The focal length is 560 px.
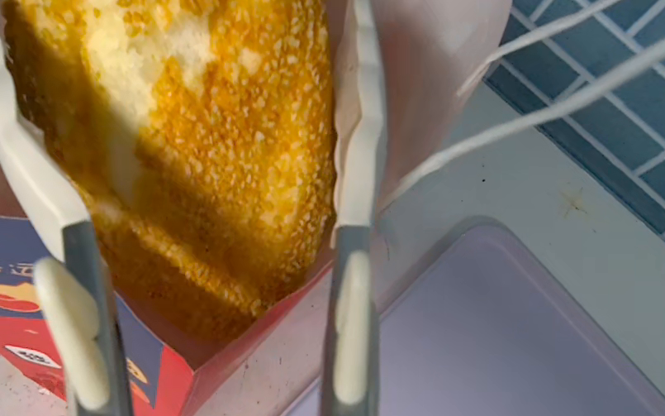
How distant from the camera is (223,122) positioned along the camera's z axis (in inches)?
5.61

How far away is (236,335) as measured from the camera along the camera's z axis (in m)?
0.167

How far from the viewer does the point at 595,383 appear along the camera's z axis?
0.489m

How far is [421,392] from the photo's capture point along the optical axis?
1.432 feet

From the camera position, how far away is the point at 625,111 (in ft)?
1.792

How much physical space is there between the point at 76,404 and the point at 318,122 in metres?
0.099

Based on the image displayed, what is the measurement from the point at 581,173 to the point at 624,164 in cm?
3.4

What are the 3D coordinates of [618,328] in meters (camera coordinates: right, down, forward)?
(0.236, 0.101, 0.519)

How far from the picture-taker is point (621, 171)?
579 millimetres

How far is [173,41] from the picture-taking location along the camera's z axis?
13.5 centimetres

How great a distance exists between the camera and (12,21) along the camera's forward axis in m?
0.137

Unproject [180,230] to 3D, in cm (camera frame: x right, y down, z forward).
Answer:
(-4.1, 0.6, 14.9)

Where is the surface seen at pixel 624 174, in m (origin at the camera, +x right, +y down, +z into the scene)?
(0.254, -0.020, 0.579)

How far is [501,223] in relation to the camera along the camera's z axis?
1.713 ft
